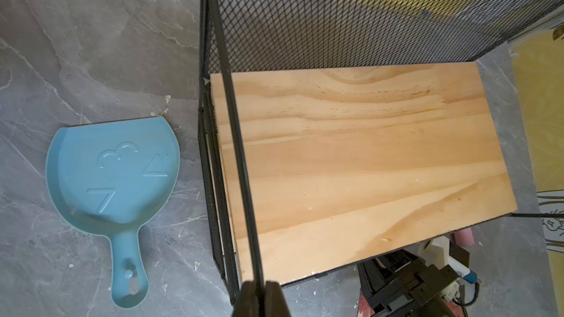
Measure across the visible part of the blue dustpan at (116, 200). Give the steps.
Actual span ≈ 20.4 cm
Endpoints: (108, 122), (127, 308)
Span in the image = √((127 - 108)² + (308 - 122)²) = 187 px
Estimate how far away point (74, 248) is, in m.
0.276
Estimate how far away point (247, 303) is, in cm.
8.0
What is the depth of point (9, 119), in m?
0.277
